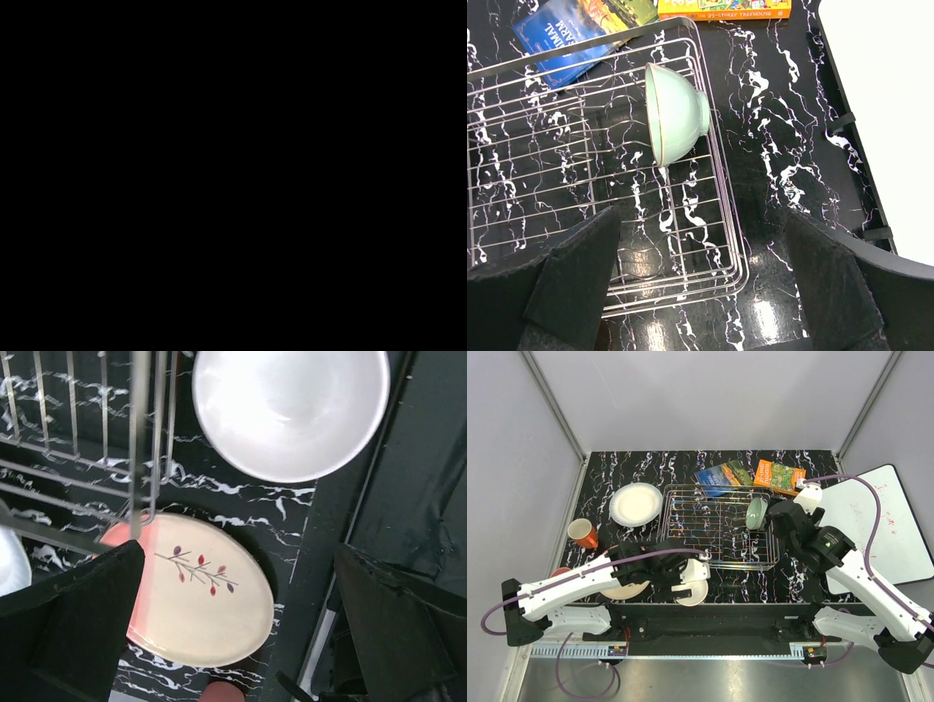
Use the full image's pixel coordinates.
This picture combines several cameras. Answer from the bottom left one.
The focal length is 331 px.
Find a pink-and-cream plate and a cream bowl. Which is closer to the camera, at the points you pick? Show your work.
Pink-and-cream plate: pixel (201, 592), depth ≈ 35.6 cm
Cream bowl: pixel (291, 380), depth ≈ 22.9 cm
Depths: 22.9 < 35.6
Answer: cream bowl
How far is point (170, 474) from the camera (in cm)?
30.8
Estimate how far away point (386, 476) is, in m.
0.262
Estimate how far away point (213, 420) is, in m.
0.220
